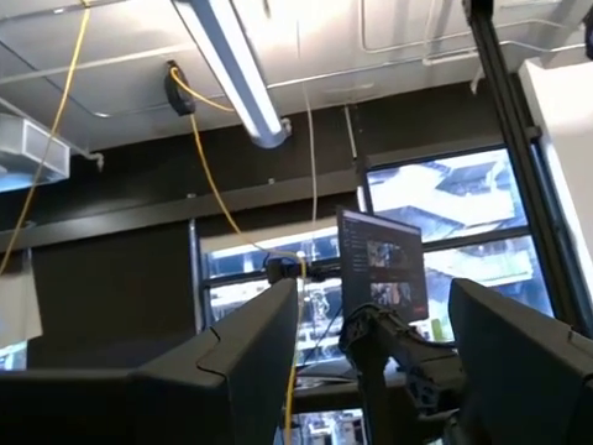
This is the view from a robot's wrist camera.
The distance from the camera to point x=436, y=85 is 3.22 m.
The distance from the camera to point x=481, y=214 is 3.13 m.
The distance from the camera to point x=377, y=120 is 3.26 m.
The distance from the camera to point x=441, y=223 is 3.15 m.
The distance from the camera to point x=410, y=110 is 3.25 m.
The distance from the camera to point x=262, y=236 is 3.16 m.
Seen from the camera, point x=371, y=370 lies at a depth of 0.63 m.
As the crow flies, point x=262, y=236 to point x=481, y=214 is 1.77 m.
